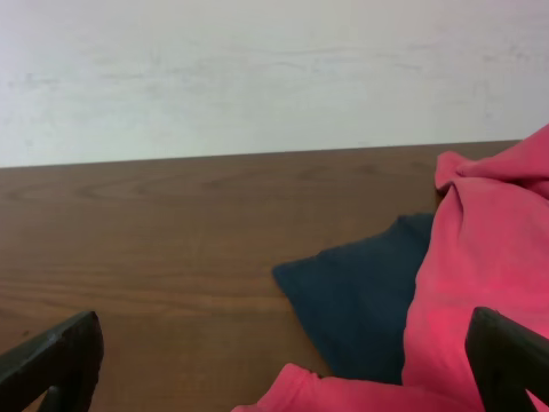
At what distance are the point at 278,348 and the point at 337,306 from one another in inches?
2.28

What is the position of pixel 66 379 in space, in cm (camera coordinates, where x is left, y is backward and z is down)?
(4.7, -8.4, 3.9)

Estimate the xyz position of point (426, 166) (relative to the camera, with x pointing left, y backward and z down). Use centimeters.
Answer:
(-21.3, -51.5, -5.5)

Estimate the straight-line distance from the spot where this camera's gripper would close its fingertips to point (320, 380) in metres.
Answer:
0.17

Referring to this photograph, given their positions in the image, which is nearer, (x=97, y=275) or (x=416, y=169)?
(x=97, y=275)

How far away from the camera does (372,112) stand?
21.91 inches

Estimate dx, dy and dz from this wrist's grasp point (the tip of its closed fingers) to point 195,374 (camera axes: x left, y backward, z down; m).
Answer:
(0.060, -0.178, 0.090)

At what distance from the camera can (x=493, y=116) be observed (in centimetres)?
54.9

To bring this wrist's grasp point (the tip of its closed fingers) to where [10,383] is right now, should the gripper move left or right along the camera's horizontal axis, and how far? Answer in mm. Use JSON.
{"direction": "left", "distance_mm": 49}

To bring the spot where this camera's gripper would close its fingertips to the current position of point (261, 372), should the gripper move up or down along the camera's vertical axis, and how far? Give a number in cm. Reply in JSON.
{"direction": "down", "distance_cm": 8.7}

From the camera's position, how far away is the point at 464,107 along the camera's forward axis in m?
0.55

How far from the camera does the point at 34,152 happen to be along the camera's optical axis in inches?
24.96

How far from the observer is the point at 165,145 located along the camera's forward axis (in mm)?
607

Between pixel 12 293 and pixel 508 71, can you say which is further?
pixel 508 71

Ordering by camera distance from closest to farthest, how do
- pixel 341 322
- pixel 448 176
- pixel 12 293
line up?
pixel 341 322 < pixel 12 293 < pixel 448 176

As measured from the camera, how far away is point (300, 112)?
22.18 inches

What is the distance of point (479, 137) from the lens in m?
0.57

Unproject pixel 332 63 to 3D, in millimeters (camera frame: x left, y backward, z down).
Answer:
(-83, -526, -203)

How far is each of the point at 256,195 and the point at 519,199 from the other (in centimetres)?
29.3

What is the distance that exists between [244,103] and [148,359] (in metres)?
0.39

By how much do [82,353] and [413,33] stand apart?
1.793 feet

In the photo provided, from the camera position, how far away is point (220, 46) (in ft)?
1.72

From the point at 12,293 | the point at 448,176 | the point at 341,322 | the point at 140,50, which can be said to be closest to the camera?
the point at 341,322

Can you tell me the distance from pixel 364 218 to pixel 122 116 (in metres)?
0.41

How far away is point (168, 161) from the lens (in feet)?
1.99

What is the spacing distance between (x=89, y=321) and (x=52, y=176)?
1.950ft

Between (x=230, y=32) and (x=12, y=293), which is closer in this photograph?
(x=12, y=293)
